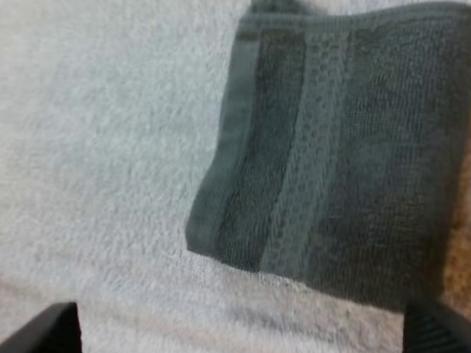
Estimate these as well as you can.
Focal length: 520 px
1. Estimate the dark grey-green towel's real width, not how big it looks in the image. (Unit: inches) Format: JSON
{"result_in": 5.3}
